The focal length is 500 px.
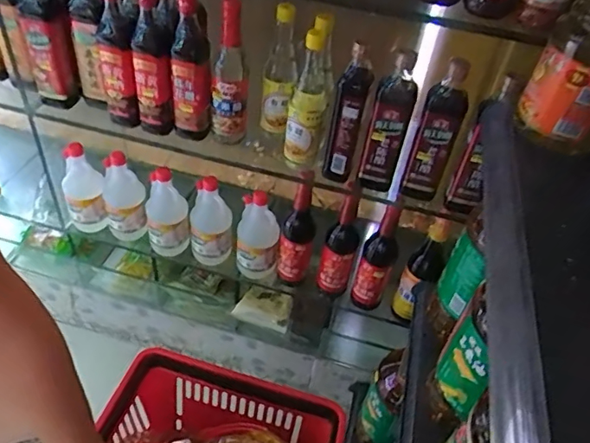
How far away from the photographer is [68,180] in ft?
3.664

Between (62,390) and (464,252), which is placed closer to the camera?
(62,390)

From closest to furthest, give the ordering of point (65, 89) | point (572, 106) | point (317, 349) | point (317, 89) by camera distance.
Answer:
point (572, 106)
point (317, 89)
point (65, 89)
point (317, 349)

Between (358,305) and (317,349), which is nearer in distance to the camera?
(358,305)

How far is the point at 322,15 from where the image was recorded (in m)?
0.774

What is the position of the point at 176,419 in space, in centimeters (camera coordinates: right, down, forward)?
(-19.5, 32.6, 83.2)

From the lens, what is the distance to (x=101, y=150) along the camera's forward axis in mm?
1324

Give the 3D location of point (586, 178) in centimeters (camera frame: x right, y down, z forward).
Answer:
(39.6, -5.8, 68.5)

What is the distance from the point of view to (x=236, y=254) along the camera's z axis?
111.7cm

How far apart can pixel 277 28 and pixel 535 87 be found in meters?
0.444

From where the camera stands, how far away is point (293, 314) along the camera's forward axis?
1.248 metres

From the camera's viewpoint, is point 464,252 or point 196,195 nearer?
point 464,252

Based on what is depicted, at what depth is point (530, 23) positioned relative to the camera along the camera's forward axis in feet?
2.251

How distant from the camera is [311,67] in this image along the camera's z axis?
82.9 centimetres

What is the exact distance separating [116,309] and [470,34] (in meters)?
1.132

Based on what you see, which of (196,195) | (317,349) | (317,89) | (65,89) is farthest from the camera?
(317,349)

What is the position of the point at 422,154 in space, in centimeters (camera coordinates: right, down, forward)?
(21.3, -11.2, 84.3)

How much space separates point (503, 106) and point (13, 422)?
0.692 meters

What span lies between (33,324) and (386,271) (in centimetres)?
79.4

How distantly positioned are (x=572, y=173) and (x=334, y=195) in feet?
2.355

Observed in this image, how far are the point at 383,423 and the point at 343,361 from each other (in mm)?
259

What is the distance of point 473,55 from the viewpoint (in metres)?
0.735

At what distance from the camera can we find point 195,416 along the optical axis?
2.646 feet
